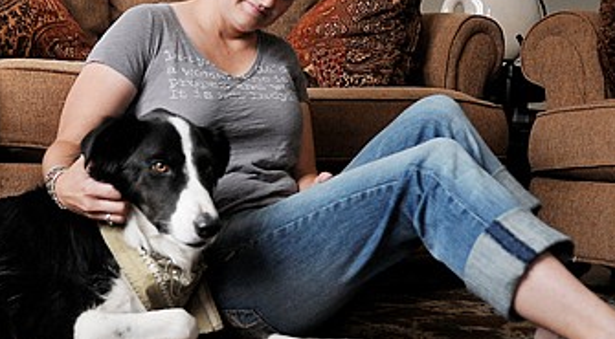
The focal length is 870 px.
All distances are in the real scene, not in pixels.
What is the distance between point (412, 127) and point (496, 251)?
471 millimetres

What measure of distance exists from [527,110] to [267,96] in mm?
2041

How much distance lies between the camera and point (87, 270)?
4.93 ft

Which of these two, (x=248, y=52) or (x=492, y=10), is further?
(x=492, y=10)

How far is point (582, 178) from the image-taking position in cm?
276

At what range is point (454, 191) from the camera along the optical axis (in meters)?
1.44

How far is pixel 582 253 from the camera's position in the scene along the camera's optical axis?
2.72 metres

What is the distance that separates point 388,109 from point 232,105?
3.01 ft

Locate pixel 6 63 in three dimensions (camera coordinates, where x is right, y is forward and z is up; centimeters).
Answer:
(-75, 212, 27)

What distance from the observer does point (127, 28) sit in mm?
1719

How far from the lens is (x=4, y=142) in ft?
6.72

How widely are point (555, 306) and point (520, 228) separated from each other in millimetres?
127

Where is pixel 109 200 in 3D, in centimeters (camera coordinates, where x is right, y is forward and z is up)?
(-34, 148, -5)

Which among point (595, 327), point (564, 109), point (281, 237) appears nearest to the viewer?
point (595, 327)

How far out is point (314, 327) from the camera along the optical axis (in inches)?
70.2

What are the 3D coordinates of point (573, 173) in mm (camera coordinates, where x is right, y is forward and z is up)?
(807, 2762, -10)

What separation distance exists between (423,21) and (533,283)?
6.13 feet

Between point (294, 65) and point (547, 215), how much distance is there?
121 cm

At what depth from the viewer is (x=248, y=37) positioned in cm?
189

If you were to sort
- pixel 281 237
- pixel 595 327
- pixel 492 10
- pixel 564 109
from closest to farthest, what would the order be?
pixel 595 327, pixel 281 237, pixel 564 109, pixel 492 10

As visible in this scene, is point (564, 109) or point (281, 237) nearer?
point (281, 237)

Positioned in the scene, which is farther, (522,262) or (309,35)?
(309,35)

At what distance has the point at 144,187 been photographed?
1506 mm
